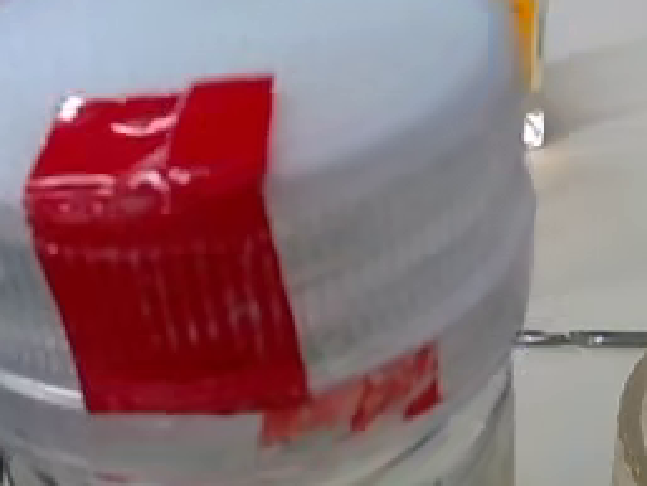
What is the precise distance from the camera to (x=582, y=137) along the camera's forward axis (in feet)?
1.390

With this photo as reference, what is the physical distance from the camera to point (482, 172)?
0.206 feet

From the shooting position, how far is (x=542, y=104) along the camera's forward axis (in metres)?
0.447

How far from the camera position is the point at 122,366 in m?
0.056

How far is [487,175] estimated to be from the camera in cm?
6.3

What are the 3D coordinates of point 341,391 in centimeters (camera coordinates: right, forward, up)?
(0.1, 6.1, -0.9)

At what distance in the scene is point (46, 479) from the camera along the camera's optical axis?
6.5cm

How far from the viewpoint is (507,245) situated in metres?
0.067

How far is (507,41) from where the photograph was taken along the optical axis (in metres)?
0.067

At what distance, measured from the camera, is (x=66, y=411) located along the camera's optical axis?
5.9 centimetres

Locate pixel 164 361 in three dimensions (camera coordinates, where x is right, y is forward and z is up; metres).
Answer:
(-0.009, 0.056, -0.007)
